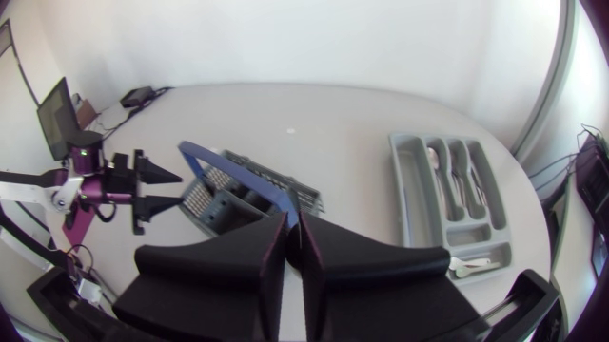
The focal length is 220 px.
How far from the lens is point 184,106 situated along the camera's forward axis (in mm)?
811

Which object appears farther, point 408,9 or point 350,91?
point 350,91

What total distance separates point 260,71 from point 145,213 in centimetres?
69.2

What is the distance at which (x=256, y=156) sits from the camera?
56.5 centimetres

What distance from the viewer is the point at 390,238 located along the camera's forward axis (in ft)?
1.231

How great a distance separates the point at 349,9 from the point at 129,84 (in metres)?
1.343

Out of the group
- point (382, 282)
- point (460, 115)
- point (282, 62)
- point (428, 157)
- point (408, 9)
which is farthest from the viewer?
point (282, 62)

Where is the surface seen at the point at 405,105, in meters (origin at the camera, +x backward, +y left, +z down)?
(-0.639, -0.365, -0.180)

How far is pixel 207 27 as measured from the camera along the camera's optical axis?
0.685 meters

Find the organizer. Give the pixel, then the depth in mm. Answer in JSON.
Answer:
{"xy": [402, 190], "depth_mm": 397}

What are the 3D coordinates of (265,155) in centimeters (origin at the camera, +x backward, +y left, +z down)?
(-56.4, 8.1, -1.3)

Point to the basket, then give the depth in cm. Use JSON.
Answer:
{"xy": [226, 201], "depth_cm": 39.3}

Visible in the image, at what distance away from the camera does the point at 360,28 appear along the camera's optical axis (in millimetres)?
575

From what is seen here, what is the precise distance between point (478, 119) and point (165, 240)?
3.720 feet

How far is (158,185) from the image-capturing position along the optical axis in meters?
0.537

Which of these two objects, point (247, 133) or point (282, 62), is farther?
point (282, 62)

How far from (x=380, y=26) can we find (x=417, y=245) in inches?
24.41

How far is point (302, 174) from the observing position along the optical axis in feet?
1.667

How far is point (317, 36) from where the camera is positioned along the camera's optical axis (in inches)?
25.12
